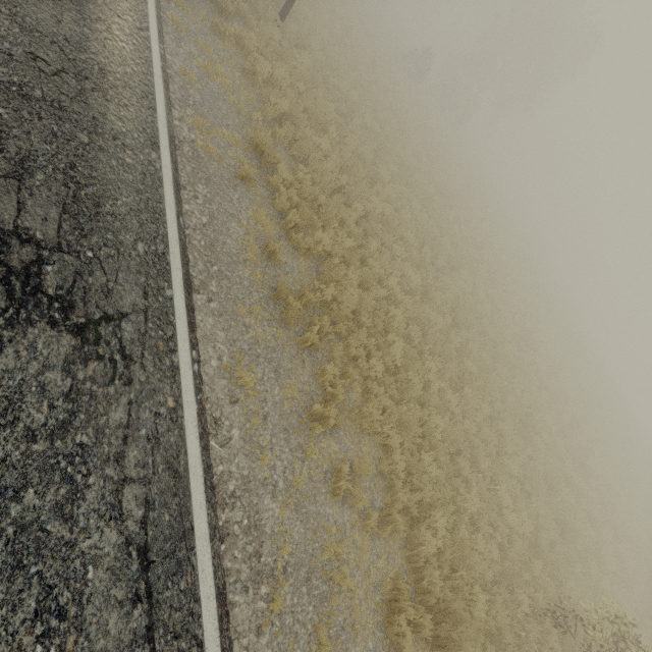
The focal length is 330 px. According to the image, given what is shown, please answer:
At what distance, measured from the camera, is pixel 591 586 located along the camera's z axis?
33.0 feet

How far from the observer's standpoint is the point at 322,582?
4.58 meters

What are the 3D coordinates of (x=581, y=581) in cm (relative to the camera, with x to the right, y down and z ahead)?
(734, 734, 938)

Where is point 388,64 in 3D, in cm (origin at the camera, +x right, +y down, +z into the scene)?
(498, -2075, 2589)

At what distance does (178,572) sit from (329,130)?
12.5 metres

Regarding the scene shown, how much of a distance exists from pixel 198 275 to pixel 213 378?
1770 mm

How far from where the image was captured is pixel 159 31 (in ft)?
24.5

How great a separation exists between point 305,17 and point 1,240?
1962 cm

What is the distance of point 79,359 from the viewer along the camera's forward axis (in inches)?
142

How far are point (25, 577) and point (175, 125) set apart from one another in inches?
286

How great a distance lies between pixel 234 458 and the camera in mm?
4500

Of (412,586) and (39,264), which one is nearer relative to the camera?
(39,264)

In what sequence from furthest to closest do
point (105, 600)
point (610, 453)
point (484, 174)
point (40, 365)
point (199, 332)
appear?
point (484, 174) > point (610, 453) > point (199, 332) > point (40, 365) > point (105, 600)

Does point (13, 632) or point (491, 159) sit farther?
point (491, 159)

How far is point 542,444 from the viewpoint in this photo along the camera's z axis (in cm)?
1240

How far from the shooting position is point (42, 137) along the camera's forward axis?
173 inches

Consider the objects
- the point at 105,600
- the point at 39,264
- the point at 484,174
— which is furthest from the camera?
the point at 484,174

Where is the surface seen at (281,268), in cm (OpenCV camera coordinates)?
(-94, -122, 693)

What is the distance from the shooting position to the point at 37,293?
3592mm

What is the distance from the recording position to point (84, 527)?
10.0 ft

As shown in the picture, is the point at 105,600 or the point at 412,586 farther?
the point at 412,586
